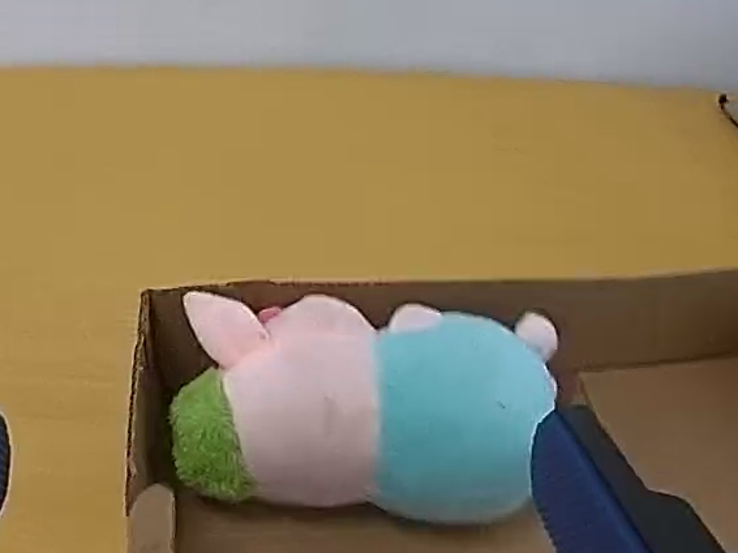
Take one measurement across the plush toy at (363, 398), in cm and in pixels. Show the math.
True size ≈ 8.8 cm
Endpoints: (354, 502), (370, 324)
Apparent size = √((370 - 354)² + (502 - 324)²) = 179 px
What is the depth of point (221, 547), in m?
0.372
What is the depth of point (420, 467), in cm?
35.1
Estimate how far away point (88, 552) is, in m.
0.368
